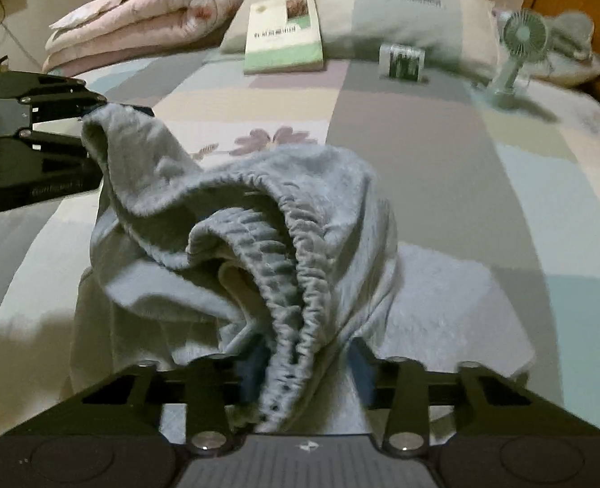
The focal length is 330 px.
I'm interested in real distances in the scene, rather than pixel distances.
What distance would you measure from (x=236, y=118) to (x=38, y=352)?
408mm

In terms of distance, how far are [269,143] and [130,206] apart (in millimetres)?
305

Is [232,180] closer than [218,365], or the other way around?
[218,365]

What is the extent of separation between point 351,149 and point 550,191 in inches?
10.40

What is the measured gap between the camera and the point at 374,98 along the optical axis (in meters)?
0.50

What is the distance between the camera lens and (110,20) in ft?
2.48

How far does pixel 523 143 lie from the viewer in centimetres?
41.2

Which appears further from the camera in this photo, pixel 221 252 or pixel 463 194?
pixel 463 194

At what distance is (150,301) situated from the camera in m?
0.14

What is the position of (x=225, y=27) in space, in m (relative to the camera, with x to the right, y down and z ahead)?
(-0.215, -0.621, 0.800)

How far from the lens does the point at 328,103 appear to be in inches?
19.46

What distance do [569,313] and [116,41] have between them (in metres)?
1.27

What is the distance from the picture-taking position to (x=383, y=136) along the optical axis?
1.363 ft

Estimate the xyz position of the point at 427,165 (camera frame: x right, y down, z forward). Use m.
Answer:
(0.149, -0.095, 0.371)

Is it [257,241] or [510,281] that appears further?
[510,281]

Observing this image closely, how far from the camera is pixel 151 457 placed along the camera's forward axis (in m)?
0.05

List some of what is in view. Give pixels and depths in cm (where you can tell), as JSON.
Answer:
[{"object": "pillow", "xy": [387, 7], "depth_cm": 57.1}, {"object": "green desk fan", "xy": [519, 57], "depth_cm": 42.2}, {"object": "book", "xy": [283, 34], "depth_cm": 61.3}, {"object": "folded pink quilt", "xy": [149, 11], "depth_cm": 72.7}, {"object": "patchwork bedspread", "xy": [432, 146], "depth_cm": 40.0}, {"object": "light grey garment", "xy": [329, 192]}]

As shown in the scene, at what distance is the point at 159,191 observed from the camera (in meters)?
0.15
